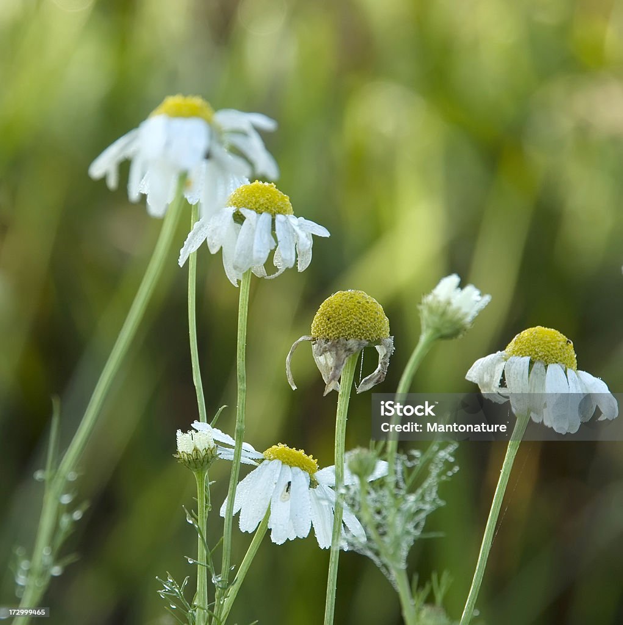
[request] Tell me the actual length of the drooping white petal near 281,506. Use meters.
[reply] 0.011 meters
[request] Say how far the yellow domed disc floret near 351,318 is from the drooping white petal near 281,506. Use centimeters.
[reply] 2.7 centimeters
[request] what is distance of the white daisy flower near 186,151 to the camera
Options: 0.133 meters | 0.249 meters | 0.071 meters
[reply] 0.133 meters
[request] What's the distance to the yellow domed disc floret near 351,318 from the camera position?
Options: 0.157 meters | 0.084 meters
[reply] 0.157 meters
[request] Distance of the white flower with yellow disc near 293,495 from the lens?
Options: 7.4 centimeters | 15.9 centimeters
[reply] 15.9 centimeters
